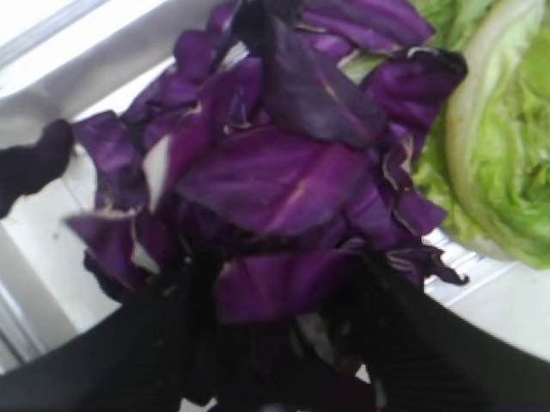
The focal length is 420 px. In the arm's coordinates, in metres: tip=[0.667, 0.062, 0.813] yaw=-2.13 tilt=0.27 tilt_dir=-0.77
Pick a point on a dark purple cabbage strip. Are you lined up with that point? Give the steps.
Dark purple cabbage strip: pixel (31, 166)
Spot straight below the gripper: (279, 283)
Gap right in the picture ≈ -0.068 m
Gap up in the picture ≈ 0.034 m
Picture right, in the arm's axes = (cos(yaw), sin(yaw)) = (cos(-2.13), sin(-2.13)) = (-0.531, -0.848)
Picture up, in the arm's axes = (-sin(yaw), cos(yaw)) = (0.848, -0.531)
Move = gap right × picture right + gap up × picture up = -0.068 × (-0.531, -0.848) + 0.034 × (0.848, -0.531) = (0.065, 0.040) m
New position = tip + move = (0.667, 0.062) + (0.065, 0.040) = (0.732, 0.102) m
Length of the move = √(0.065² + 0.040²) = 0.076 m
Lined up (within 0.02 m)? 0.076 ≥ 0.02, so no
